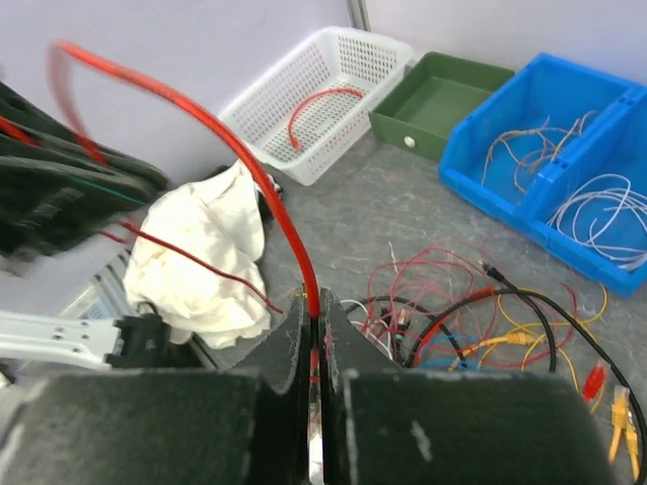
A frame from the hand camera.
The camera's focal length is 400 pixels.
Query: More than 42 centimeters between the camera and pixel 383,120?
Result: Yes
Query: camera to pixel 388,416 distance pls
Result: Approx. 3.1 centimeters
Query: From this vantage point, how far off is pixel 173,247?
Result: Approx. 60.6 centimeters
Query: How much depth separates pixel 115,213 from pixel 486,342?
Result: Approx. 33.1 centimeters
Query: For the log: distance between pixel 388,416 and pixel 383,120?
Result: Approx. 72.9 centimeters
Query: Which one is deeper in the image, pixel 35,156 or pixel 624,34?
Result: Pixel 624,34
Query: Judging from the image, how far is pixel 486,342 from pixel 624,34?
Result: Approx. 47.4 centimeters
